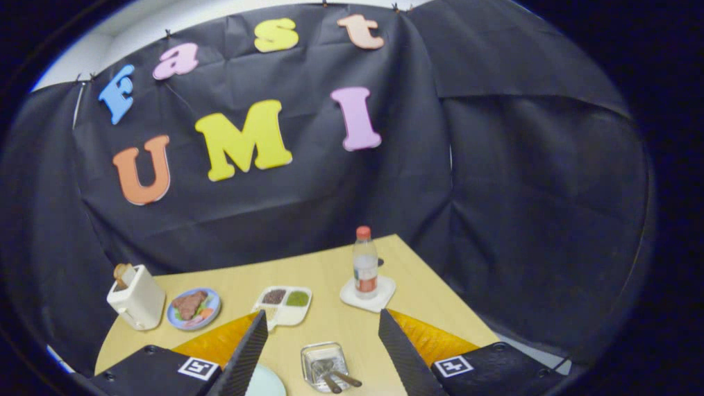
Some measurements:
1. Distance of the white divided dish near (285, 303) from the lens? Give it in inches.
About 20.6 inches from the camera.
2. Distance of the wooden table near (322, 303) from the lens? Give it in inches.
About 21.1 inches from the camera.
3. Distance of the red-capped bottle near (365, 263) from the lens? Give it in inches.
About 19.5 inches from the camera.
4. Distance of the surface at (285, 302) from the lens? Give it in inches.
About 20.8 inches from the camera.
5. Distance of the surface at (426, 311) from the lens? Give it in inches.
About 18.0 inches from the camera.
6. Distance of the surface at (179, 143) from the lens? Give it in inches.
About 26.9 inches from the camera.
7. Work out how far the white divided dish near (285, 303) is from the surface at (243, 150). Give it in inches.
Estimated: 26.0 inches.
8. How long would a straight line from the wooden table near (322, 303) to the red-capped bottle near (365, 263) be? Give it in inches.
Somewhere around 7.5 inches.
